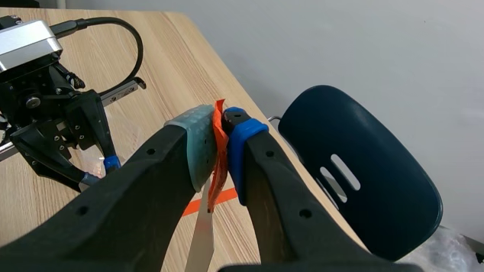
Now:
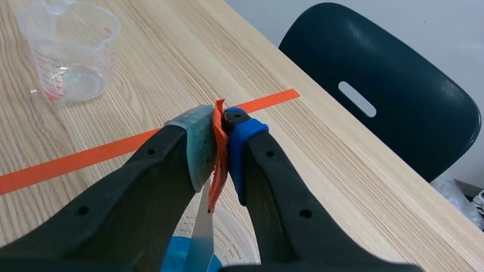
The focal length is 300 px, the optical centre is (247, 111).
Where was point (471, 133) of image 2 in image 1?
[434, 219]
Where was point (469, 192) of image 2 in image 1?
[481, 251]
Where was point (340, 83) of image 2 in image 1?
[332, 155]
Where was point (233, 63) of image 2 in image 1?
hidden
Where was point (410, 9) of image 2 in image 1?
[415, 77]
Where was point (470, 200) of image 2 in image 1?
[480, 261]
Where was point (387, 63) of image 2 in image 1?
[371, 146]
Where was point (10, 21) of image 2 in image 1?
hidden
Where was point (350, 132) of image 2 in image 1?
hidden
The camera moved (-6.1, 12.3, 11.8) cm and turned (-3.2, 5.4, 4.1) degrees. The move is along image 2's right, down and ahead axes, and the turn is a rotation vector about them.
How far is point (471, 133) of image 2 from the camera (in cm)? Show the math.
Match in image 1: (434, 219)
Lens distortion: small
With the camera's turn undone = (434, 219) rotated by (3.2, -5.4, -4.1) degrees = (400, 184)
Disparity in x = 400 − 471 = -71 px
Pixels from centre = 400 − 247 = 153 px
Depth = (focal length × move right − pixels from centre × move ahead) / disparity = (300 × (-6.1) − 153 × 11.8) / (-71) = (-1830 − 1805.4) / (-71) = -3635.4 / (-71) = 51.2 cm
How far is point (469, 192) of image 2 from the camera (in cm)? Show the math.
Match in image 1: (481, 251)
Lens distortion: small
With the camera's turn undone = (481, 251) rotated by (3.2, -5.4, -4.1) degrees = (442, 208)
Disparity in x = 442 − 469 = -27 px
Pixels from centre = 442 − 247 = 195 px
Depth = (focal length × move right − pixels from centre × move ahead) / disparity = (300 × (-6.1) − 195 × 11.8) / (-27) = (-1830 − 2301) / (-27) = -4131 / (-27) = 153.0 cm
